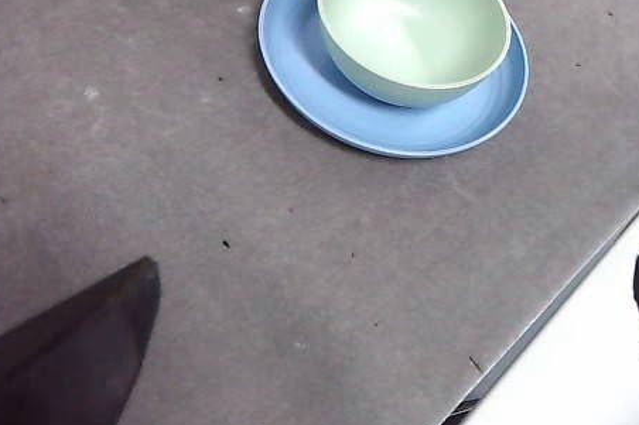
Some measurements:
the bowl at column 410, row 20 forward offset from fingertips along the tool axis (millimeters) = 396
